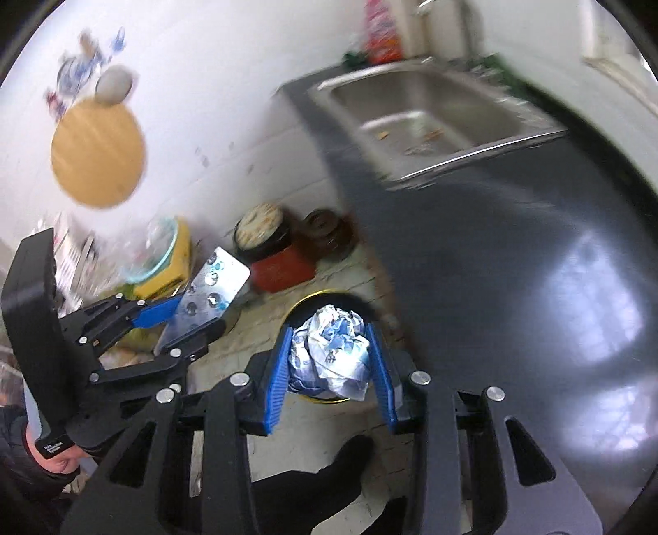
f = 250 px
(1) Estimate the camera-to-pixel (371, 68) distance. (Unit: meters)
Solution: 0.545
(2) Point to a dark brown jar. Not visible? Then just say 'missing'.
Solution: (329, 235)
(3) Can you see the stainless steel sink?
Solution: yes
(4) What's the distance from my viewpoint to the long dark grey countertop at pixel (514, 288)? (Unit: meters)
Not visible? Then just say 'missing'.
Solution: 0.196
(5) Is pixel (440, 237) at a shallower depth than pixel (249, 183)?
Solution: yes
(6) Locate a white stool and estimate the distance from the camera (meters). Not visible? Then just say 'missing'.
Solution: missing
